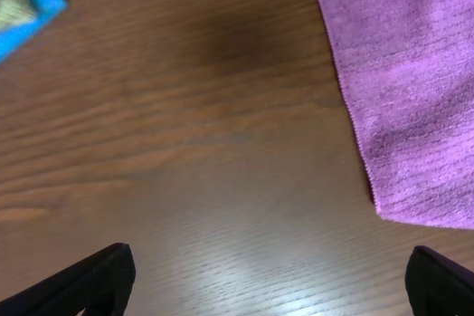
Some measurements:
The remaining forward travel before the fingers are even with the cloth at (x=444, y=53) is nineteen centimetres.
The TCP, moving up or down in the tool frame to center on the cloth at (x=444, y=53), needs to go four centimetres up.
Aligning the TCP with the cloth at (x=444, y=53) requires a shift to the right.
